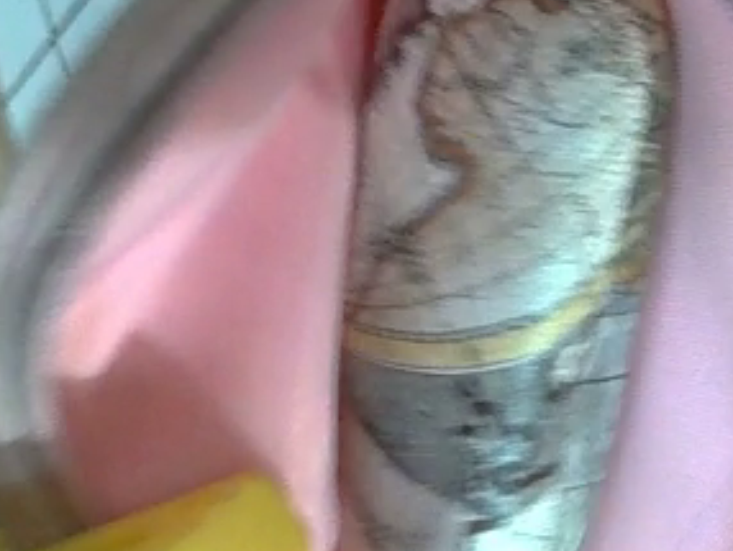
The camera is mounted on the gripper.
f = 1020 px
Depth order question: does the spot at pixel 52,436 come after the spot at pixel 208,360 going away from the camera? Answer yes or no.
no
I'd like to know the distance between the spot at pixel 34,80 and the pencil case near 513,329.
roughly 51.1cm
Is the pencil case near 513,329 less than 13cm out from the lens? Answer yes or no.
no
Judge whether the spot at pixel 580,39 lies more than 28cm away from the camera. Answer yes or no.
no
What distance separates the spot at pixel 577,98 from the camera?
roughly 14.8cm
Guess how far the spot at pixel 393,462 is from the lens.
roughly 18.2cm
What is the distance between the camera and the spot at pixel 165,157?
roughly 11.7cm
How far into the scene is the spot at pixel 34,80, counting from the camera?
roughly 60.3cm
